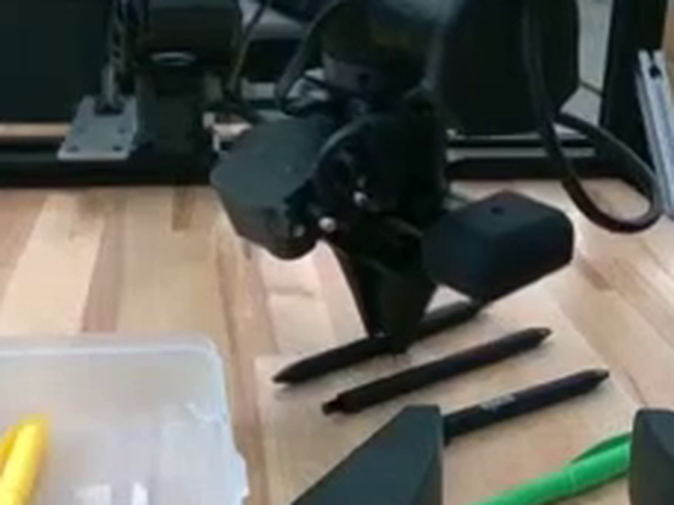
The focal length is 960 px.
(1) Less than 800 millimeters from the camera: is that where the spot at pixel (x=447, y=45) is?
Solution: Yes.
(2) Checking: how far is the spot at pixel (x=640, y=4) from my camera right now? (Unit: mm) No need to be exact. Number only.
Solution: 741
(3) Estimate the true distance between the spot at pixel (x=424, y=417) and the spot at pixel (x=54, y=36). (Unit: mm) No need to be exact. Number only.
Solution: 1186
(4) For this image, is the spot at pixel (x=424, y=417) less than 40 millimeters away from the camera?
Solution: No.
(5) Which sits in front relative to the camera, the spot at pixel (x=178, y=163) or the spot at pixel (x=54, y=36)?
Solution: spot at pixel (x=178, y=163)
(6) Which of these is closer to the viewer: the spot at pixel (x=4, y=175) or the spot at pixel (x=329, y=500)?
Solution: spot at pixel (x=329, y=500)
